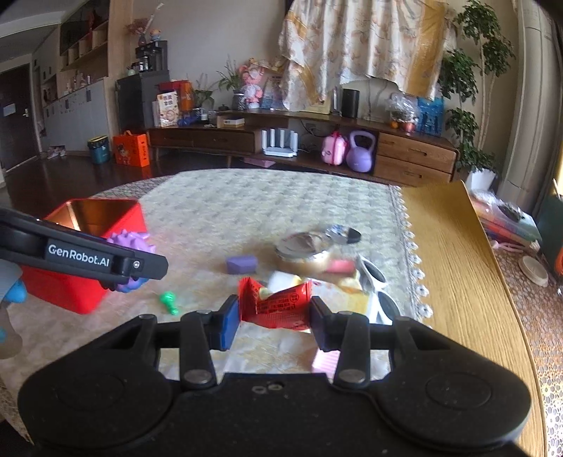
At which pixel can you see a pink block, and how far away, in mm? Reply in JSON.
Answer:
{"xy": [326, 362], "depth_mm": 218}

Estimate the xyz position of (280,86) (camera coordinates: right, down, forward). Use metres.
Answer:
(0.034, -1.133, 1.695)

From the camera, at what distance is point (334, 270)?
1.044 ft

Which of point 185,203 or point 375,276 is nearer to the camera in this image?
point 375,276

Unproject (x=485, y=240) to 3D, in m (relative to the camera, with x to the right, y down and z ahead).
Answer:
(0.386, 0.001, 0.373)

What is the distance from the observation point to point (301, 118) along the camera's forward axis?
5.248 ft

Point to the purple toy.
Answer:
(132, 243)

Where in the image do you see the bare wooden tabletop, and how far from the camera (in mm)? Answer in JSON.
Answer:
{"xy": [457, 267], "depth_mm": 337}

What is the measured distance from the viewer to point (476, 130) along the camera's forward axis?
3.984 feet

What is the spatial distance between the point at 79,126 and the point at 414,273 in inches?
153.33

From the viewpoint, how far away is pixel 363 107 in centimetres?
165.5

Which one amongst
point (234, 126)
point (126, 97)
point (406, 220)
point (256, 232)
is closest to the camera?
point (256, 232)

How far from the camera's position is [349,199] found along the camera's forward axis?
1.690 feet

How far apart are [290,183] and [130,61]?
287.5 cm

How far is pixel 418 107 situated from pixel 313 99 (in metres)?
0.740

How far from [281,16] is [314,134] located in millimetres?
1017

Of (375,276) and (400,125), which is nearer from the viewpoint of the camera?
(375,276)

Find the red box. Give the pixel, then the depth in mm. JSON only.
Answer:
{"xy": [84, 285], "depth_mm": 240}

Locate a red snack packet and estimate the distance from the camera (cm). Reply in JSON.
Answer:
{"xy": [278, 304], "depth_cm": 13.2}

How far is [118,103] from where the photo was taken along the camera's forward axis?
2219 mm

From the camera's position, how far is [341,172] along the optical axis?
164.1 centimetres

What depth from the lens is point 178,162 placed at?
2.188 meters
